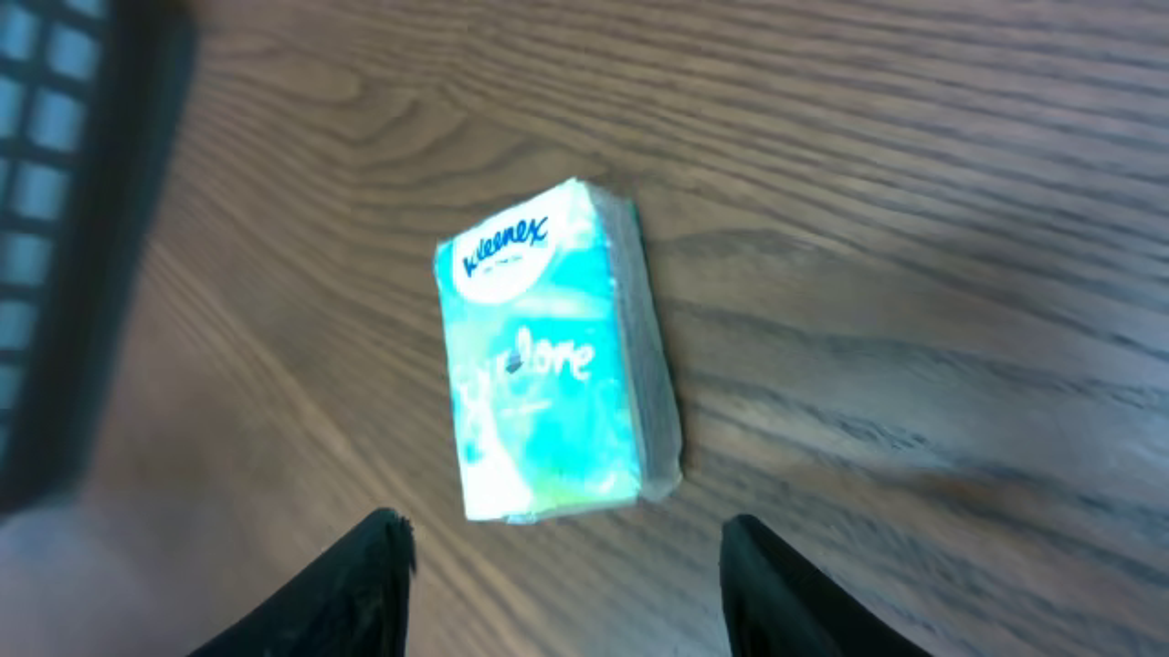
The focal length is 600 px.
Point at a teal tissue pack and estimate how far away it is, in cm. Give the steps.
Position in the image: (561, 391)
Opposite edges: (525, 202), (580, 512)
Size in pixels = sqrt((580 - 525)**2 + (512 - 202)**2) = 315 px
Actual size ~ 7.4 cm
Distance = focal length * actual size / size in pixels = 600 * 7.4 / 315 = 14.1 cm
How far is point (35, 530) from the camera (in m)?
0.413
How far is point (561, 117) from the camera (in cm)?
17.5
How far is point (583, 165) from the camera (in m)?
0.168
